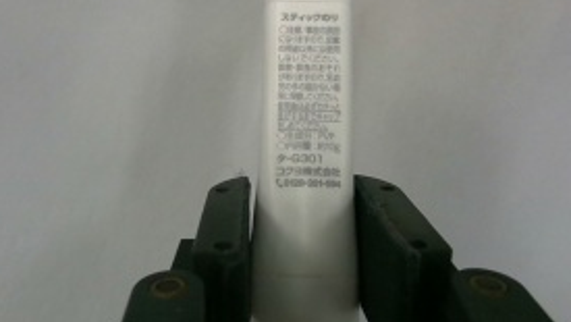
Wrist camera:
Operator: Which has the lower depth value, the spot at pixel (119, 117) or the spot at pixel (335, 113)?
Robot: The spot at pixel (335, 113)
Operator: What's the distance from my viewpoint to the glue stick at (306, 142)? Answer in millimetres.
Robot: Roughly 80 mm
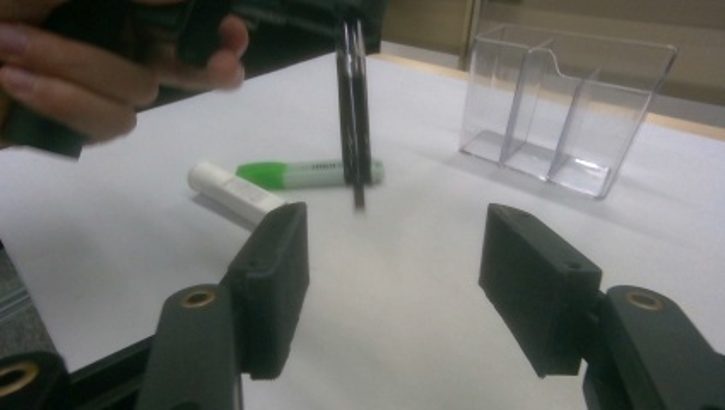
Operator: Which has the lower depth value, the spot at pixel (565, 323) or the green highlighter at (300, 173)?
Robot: The spot at pixel (565, 323)
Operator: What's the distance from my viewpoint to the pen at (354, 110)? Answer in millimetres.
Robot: Roughly 151 mm
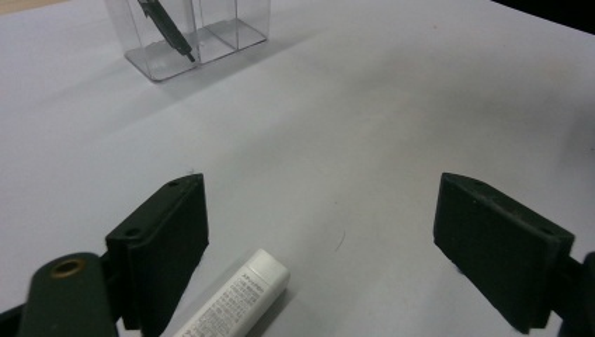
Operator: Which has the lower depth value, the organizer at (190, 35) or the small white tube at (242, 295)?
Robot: The small white tube
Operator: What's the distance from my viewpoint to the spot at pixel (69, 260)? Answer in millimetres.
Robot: Roughly 63 mm
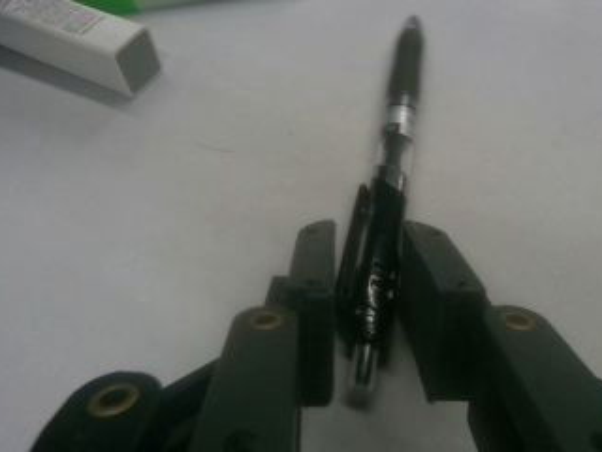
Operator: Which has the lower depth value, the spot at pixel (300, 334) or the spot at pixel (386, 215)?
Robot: The spot at pixel (300, 334)
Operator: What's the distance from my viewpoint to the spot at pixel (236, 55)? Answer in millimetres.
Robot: Roughly 168 mm
